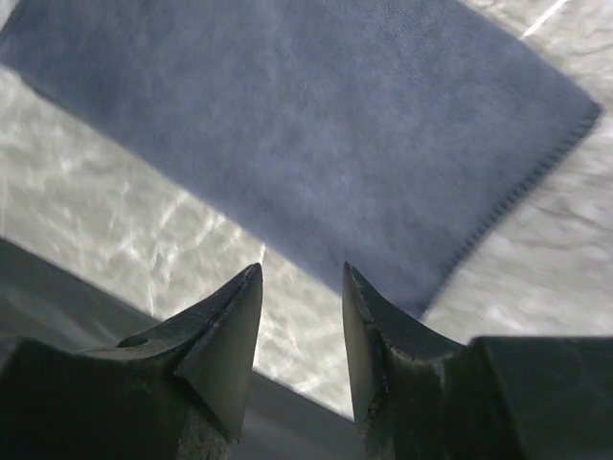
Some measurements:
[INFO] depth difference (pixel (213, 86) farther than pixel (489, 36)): 0.044 m
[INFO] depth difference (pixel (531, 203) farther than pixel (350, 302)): 0.083 m
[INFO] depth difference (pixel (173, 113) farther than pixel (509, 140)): 0.043 m
